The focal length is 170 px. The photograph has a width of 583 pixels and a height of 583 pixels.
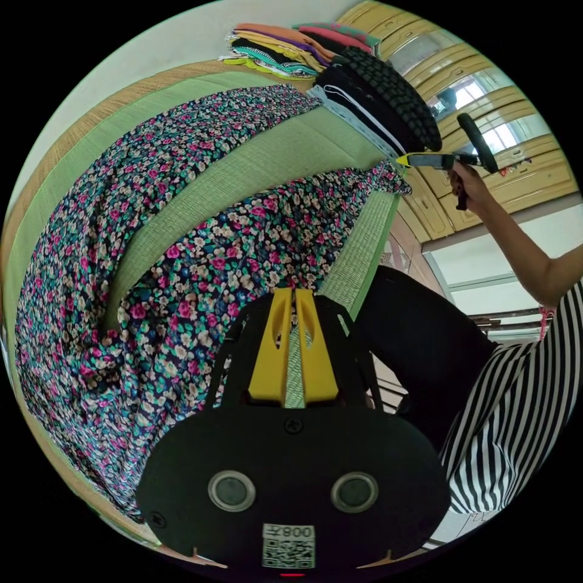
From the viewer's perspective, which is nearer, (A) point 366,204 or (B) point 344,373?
(B) point 344,373

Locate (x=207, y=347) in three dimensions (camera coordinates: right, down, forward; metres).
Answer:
(-0.092, 0.053, 0.165)

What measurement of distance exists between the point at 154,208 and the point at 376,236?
1.103 feet

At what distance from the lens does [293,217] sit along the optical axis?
218 mm

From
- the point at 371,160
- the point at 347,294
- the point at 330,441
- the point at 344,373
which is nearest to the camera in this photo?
the point at 330,441

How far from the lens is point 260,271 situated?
19.5cm

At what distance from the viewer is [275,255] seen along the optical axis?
8.00 inches

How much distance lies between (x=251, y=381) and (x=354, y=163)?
0.432 metres

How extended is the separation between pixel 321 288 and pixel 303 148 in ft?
0.883

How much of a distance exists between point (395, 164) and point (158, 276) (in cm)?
61.9

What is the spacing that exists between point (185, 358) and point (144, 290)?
0.085m

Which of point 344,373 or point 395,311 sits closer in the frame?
point 344,373

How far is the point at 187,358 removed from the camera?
154 mm

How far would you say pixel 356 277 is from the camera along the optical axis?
241mm

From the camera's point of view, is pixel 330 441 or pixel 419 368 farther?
pixel 419 368

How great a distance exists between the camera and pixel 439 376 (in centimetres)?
21.3

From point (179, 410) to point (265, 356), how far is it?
164 mm

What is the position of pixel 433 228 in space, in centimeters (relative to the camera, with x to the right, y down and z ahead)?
(122.4, -60.1, 114.5)

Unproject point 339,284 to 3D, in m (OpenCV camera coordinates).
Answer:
(0.062, -0.017, 0.230)

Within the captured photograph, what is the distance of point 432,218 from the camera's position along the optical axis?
108.2 cm

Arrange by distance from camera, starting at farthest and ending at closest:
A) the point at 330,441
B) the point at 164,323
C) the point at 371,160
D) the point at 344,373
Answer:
the point at 371,160
the point at 164,323
the point at 344,373
the point at 330,441

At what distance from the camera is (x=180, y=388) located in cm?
14.5

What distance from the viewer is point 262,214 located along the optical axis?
19.6 centimetres
